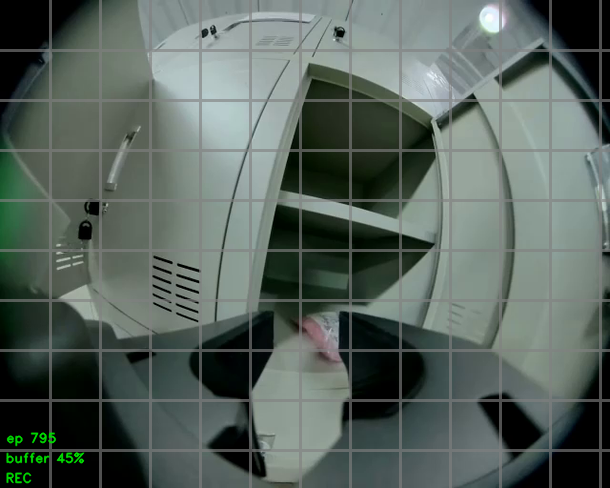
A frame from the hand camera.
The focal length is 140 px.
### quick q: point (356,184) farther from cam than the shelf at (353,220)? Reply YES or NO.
YES

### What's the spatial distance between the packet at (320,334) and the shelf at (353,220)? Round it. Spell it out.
seventeen centimetres

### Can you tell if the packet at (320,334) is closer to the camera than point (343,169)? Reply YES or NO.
YES

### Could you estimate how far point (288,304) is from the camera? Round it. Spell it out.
thirty-three centimetres

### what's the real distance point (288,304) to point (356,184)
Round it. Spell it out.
fifty-three centimetres

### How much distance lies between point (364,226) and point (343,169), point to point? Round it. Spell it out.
thirty-seven centimetres

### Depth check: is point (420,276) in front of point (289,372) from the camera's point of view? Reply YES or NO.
NO

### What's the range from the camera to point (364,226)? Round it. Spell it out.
twenty-two centimetres

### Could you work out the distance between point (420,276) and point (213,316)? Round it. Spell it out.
thirty-four centimetres

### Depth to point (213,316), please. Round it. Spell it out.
twelve centimetres

